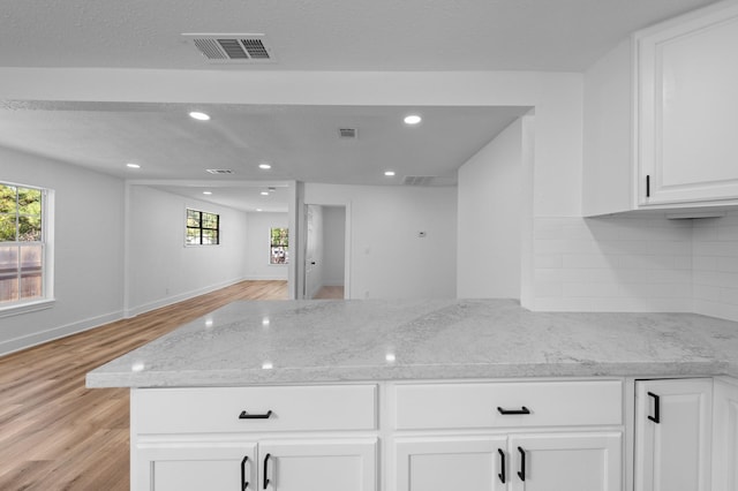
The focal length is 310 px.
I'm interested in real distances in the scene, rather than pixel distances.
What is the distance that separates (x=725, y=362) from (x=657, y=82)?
1.10m

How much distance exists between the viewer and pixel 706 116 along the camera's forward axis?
121cm

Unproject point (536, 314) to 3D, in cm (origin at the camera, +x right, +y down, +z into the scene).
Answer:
(88, 36, 162)

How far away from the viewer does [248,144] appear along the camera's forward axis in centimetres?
332

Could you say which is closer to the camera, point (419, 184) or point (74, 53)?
point (74, 53)

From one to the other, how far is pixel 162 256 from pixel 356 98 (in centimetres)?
615

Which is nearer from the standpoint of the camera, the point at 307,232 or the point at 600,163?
the point at 600,163

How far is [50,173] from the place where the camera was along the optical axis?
13.0 ft

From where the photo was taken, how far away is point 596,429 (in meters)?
1.01

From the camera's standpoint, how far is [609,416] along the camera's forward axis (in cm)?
101

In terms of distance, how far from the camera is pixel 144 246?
5.71 m

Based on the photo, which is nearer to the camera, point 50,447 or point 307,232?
point 50,447

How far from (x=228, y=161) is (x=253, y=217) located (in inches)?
275

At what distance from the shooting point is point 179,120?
2645 mm

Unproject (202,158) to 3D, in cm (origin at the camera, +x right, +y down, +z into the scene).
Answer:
(-208, -109, 388)

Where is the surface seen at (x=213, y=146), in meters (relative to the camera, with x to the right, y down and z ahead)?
(-1.69, -1.08, 3.40)

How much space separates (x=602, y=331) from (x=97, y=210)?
618 cm

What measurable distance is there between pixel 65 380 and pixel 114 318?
2.49 metres

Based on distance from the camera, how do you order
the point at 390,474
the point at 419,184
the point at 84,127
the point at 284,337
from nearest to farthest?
the point at 390,474
the point at 284,337
the point at 84,127
the point at 419,184

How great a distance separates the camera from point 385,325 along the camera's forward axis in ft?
4.53

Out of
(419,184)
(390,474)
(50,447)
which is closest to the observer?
(390,474)

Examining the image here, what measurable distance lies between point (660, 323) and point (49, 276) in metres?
6.11

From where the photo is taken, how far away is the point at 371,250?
5.73 metres
